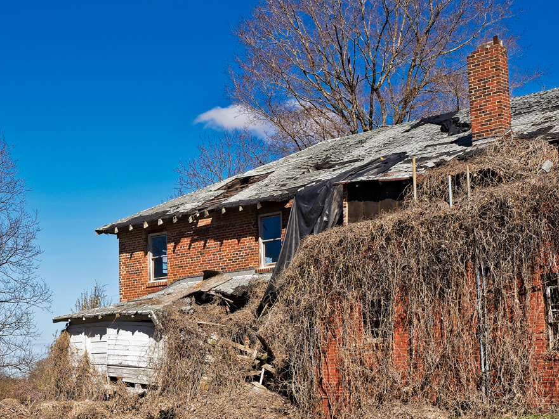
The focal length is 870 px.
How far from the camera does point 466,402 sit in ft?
47.8

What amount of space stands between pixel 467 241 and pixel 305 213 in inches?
188

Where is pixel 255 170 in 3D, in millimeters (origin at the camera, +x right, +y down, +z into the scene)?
(-761, -1176, 26696)

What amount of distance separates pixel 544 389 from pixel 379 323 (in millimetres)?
3066

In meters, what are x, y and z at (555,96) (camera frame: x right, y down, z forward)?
(6.70, -2.75, 21.83)

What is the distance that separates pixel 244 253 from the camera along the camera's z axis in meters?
22.8

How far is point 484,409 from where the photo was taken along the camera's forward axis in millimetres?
14063

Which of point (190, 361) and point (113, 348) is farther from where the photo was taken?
point (113, 348)

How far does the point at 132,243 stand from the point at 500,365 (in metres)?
14.0

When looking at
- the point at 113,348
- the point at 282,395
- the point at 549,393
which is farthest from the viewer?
the point at 113,348

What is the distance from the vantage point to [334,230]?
53.8ft

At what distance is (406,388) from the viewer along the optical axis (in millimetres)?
15109

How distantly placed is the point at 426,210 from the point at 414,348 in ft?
7.89

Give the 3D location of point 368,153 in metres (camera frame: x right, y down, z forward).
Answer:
(2.29, -1.44, 22.91)

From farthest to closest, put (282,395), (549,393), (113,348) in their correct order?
(113,348) > (282,395) > (549,393)

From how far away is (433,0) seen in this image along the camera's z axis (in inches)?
1334

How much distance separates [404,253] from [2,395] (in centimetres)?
1772

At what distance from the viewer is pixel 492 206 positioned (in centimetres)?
1463

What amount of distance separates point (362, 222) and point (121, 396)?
24.7ft

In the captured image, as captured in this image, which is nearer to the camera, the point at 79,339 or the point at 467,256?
the point at 467,256

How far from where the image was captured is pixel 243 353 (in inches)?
692

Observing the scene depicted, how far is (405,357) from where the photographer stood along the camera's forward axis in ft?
50.3

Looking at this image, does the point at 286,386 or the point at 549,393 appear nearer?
the point at 549,393
